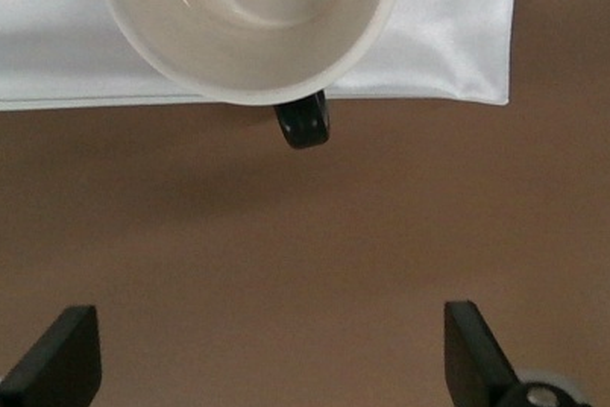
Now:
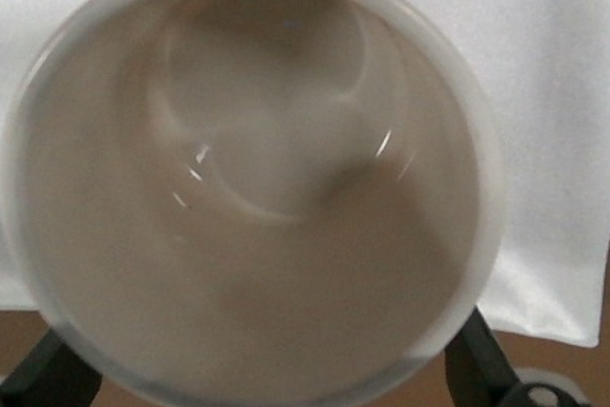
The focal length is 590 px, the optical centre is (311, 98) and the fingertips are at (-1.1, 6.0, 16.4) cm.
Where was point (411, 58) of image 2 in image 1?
out of view
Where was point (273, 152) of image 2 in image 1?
out of view
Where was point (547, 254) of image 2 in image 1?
[469, 35]
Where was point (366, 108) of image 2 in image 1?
out of view
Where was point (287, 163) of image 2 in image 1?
out of view
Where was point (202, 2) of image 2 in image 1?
out of view
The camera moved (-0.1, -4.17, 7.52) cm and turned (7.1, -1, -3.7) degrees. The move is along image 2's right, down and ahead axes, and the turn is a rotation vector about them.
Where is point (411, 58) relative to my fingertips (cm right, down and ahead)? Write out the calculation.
In image 1: out of view, so can't triangulate
Depth by eye ≈ 16.7 cm
Right of the camera = (x − centre x) × depth ÷ focal length = (411 − 311) × 16.7 ÷ 590 = 2.8 cm
Down from the camera = (y − centre y) × depth ÷ focal length = (58 − 98) × 16.7 ÷ 590 = -1.1 cm
From the fingertips = (right, down, depth) − fingertips = (2.8, -1.1, 16.7) − (-1.1, 6.0, 16.4) = (3.9, -7.1, 0.3) cm
Between the fingers? no
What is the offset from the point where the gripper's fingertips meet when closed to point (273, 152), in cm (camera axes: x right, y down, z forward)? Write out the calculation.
In image 1: out of view, so can't triangulate
Depth by eye ≈ 18.3 cm
Right of the camera = (x − centre x) × depth ÷ focal length = (273 − 311) × 18.3 ÷ 590 = -1.2 cm
Down from the camera = (y − centre y) × depth ÷ focal length = (152 − 98) × 18.3 ÷ 590 = 1.7 cm
From the fingertips = (right, down, depth) − fingertips = (-1.2, 1.7, 18.3) − (-1.1, 6.0, 16.4) = (-0.1, -4.3, 1.9) cm
Between the fingers? no
